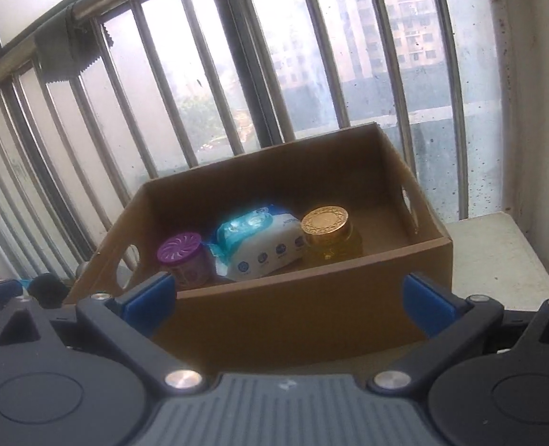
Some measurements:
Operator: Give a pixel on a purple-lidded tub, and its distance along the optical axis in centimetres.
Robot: (183, 259), 47.9 cm
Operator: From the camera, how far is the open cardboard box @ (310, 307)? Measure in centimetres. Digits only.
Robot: 29.6
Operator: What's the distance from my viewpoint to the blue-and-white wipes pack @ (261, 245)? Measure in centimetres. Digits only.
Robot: 45.3
